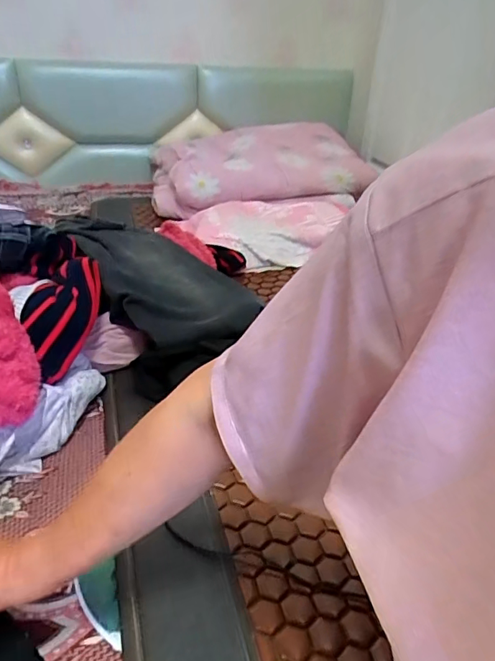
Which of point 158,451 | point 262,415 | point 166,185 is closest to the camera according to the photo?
point 262,415

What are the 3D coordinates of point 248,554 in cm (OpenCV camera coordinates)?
(0.1, 23.7, 52.3)

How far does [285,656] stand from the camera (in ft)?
1.466

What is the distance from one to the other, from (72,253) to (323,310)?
71.5cm

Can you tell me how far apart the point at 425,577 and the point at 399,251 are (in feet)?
0.426

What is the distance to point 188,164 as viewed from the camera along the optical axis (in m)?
1.472

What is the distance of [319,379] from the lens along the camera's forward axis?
258 millimetres

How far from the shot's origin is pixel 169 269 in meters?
0.905

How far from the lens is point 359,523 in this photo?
231mm

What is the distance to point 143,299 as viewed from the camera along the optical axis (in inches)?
30.60

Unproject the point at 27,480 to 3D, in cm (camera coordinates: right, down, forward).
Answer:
(-28.1, 19.1, 63.1)

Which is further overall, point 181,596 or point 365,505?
point 181,596

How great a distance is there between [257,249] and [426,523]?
39.87 inches

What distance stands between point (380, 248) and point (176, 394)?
21.6cm

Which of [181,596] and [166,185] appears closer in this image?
[181,596]

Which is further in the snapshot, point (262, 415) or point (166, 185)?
point (166, 185)

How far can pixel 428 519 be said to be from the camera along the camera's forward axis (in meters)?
0.197

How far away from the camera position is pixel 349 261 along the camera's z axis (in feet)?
0.749

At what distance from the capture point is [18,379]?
0.600 metres

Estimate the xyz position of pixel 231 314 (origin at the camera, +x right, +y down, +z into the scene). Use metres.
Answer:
(-0.027, -0.028, 0.837)

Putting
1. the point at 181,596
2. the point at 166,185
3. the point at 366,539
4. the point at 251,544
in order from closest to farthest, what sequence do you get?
the point at 366,539
the point at 181,596
the point at 251,544
the point at 166,185

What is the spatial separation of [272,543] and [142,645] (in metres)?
0.164

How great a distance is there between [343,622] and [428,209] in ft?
1.428
